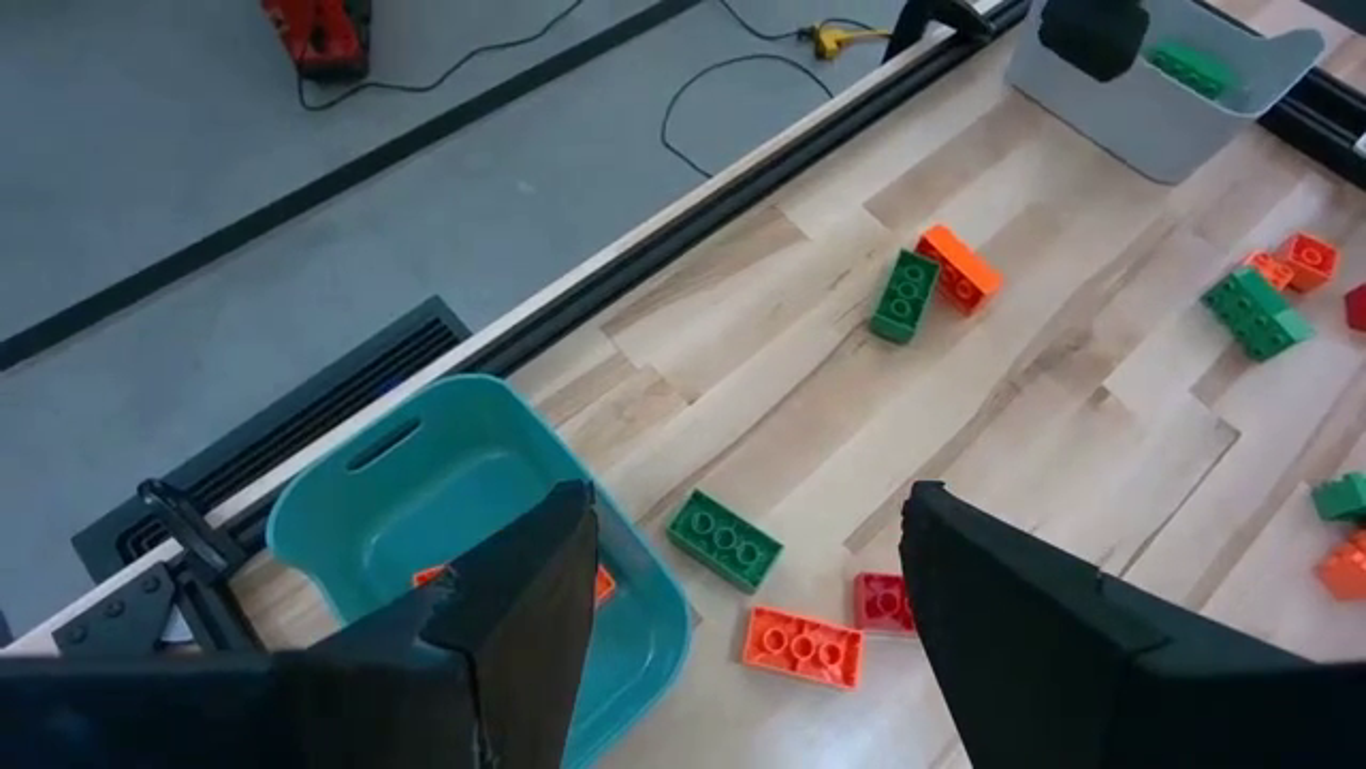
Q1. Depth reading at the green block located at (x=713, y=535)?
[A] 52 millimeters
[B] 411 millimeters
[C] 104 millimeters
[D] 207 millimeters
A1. [B]

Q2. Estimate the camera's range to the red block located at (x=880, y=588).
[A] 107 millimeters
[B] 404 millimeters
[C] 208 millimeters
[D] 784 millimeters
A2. [B]

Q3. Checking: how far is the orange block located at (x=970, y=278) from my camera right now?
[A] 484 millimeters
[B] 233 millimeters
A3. [A]

